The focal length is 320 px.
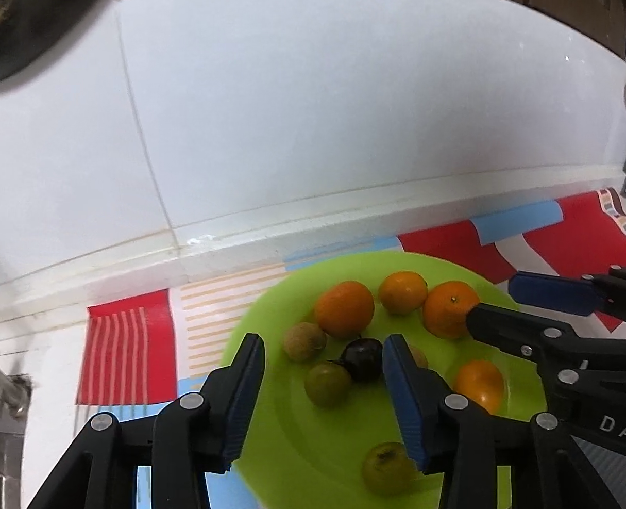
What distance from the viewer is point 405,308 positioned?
0.214 metres

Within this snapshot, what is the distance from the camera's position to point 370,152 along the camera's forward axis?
0.244m

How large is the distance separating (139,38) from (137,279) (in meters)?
0.187

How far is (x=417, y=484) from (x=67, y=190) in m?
0.306

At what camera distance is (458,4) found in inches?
6.77

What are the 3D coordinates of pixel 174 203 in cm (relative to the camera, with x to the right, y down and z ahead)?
(-10.7, -3.9, 22.6)

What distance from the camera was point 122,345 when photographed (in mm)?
211

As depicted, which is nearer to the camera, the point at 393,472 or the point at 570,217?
the point at 393,472

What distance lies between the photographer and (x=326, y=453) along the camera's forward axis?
152 millimetres

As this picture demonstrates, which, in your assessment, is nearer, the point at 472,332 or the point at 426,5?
the point at 472,332

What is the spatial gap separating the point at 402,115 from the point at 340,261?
0.423 feet

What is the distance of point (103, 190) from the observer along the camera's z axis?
0.199 metres

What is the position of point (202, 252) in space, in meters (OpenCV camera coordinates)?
(-0.089, -0.002, 0.244)

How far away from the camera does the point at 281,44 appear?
175mm

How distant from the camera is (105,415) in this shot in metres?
0.067

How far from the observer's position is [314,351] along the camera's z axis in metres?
0.194

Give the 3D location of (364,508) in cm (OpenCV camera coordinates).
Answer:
(2.5, 12.8, 12.0)

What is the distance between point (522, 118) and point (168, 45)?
32.5cm

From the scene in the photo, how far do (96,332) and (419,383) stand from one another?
250 mm

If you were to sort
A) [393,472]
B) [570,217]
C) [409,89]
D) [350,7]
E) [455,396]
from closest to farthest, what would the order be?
[455,396]
[393,472]
[350,7]
[409,89]
[570,217]

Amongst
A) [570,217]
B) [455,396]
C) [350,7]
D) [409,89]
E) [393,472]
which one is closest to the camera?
[455,396]

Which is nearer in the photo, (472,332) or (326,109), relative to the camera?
(472,332)

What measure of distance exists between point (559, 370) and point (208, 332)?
22.0 cm
